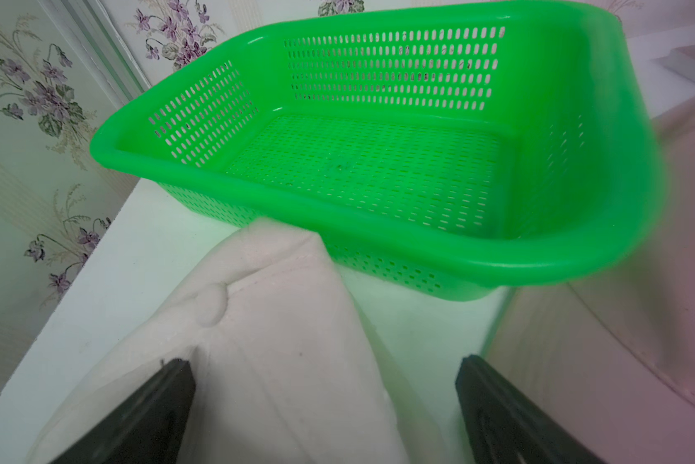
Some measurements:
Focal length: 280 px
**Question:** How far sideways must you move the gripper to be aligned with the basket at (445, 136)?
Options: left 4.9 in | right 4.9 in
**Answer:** right 4.9 in

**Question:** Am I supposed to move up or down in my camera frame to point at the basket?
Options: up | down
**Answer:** up

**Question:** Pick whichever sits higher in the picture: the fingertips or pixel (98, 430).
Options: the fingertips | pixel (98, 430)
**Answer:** the fingertips

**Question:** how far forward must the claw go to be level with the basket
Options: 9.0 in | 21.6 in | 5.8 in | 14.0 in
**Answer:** 9.0 in

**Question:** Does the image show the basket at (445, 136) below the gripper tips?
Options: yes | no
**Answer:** no

